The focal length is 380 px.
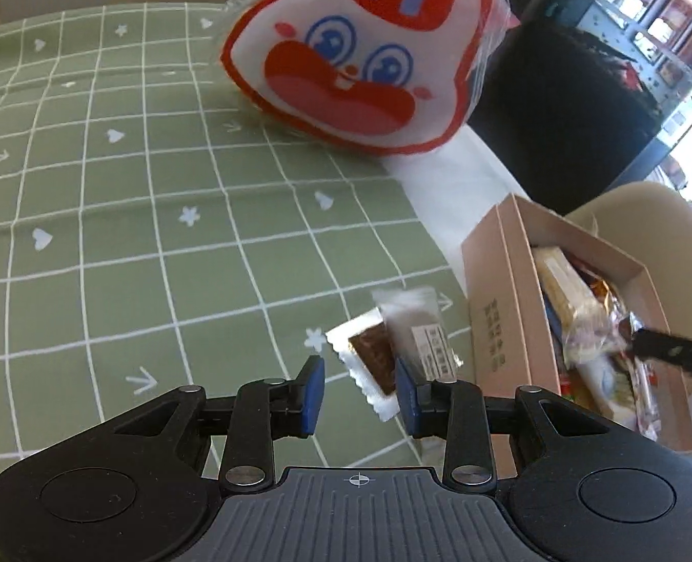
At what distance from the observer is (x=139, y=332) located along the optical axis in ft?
0.593

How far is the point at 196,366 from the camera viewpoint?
184 mm

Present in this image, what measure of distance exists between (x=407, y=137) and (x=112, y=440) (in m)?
0.304

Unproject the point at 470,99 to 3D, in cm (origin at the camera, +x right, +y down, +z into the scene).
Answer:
(10.7, -15.6, 29.1)

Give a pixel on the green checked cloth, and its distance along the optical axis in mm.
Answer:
(100, 241), 198 mm

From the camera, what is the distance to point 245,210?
0.252 meters

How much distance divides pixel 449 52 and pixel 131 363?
30.0 cm

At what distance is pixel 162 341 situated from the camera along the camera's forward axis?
18.4 centimetres

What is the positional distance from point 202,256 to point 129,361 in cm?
7.9

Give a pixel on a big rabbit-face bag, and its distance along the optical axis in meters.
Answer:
(356, 46), 0.243 meters

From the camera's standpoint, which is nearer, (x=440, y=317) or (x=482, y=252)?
(x=440, y=317)

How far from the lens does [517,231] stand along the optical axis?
24.2cm

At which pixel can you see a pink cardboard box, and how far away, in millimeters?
(503, 312), 235 millimeters

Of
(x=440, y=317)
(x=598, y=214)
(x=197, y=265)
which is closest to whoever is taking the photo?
(x=197, y=265)

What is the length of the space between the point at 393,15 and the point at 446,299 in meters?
0.214

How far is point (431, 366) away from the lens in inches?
8.56

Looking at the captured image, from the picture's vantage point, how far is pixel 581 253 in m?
0.295

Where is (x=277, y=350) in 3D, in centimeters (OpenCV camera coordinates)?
(-3.8, 3.8, 20.6)

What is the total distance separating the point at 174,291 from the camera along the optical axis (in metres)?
0.201

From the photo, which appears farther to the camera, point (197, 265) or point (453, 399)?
point (197, 265)
